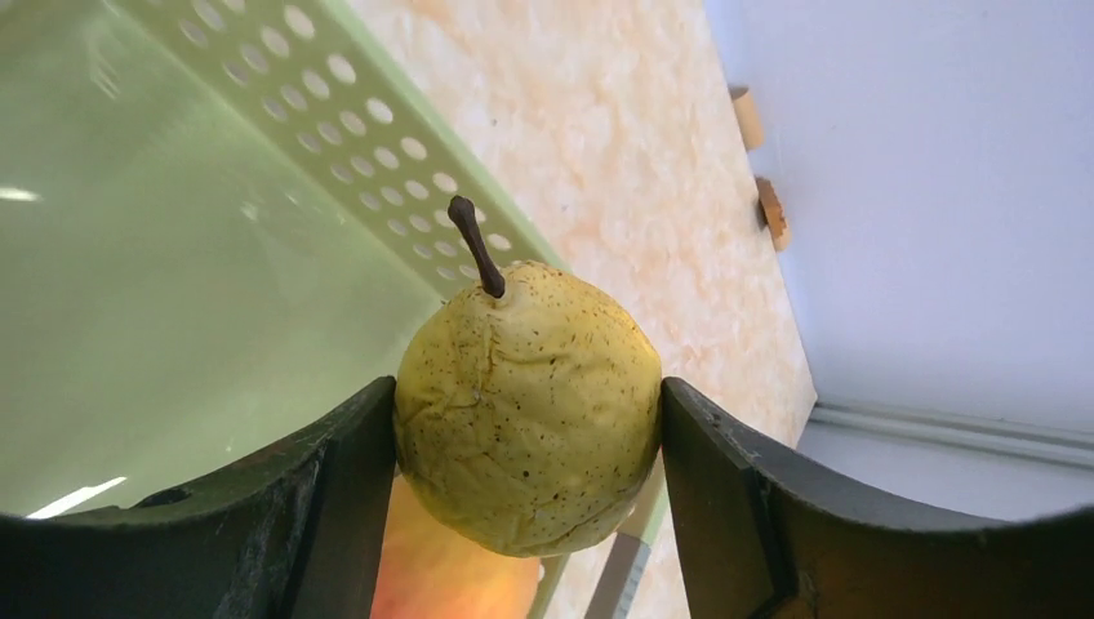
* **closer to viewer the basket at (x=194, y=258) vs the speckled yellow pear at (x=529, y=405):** speckled yellow pear
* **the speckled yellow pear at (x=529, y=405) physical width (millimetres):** 61
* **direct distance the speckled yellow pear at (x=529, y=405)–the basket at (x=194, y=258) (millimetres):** 148
